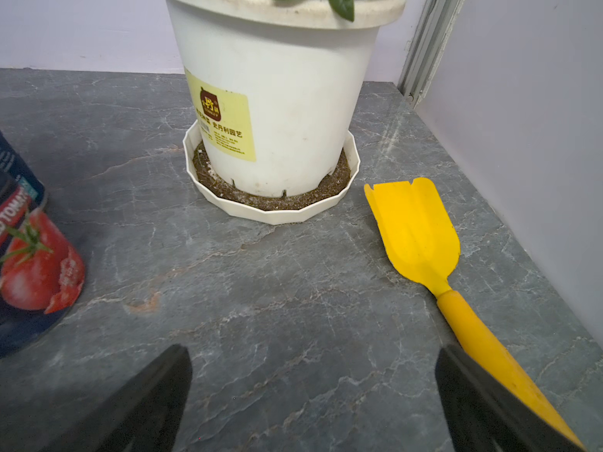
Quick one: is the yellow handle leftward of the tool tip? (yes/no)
no

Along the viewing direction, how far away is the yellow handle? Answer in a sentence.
The yellow handle has a depth from the camera of 162 millimetres.

